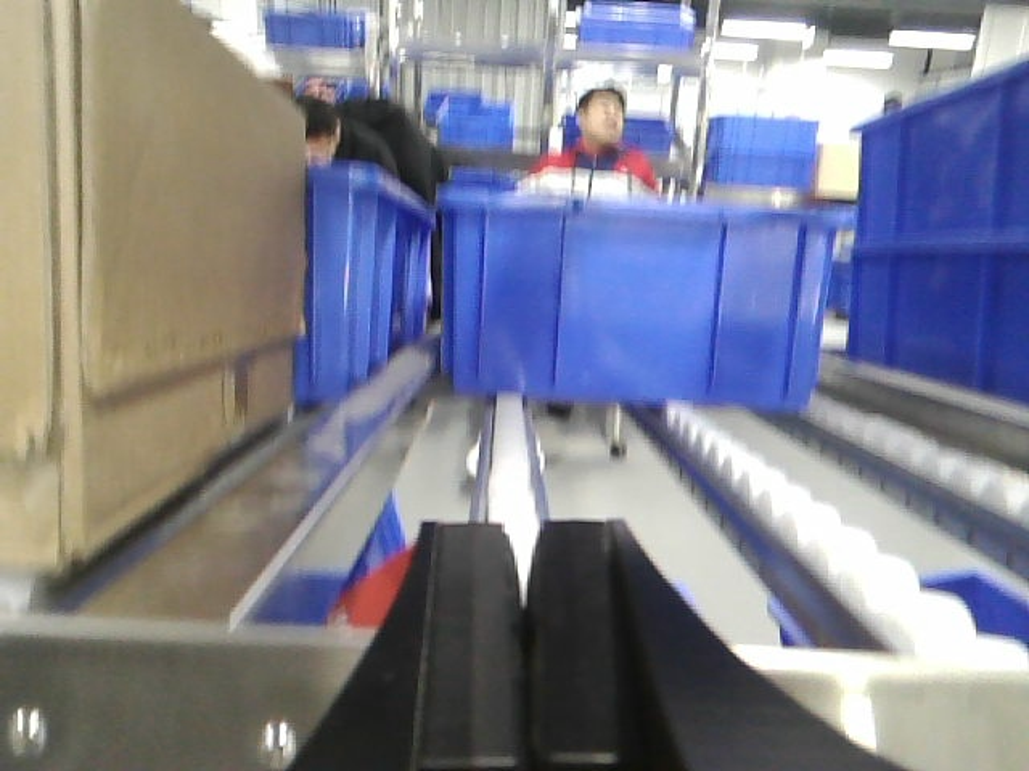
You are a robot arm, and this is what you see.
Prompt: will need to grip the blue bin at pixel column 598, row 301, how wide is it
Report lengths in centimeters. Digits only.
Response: 17.1

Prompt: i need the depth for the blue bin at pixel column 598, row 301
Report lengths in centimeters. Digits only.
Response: 68.3

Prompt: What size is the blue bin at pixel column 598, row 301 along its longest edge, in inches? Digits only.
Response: 12.7

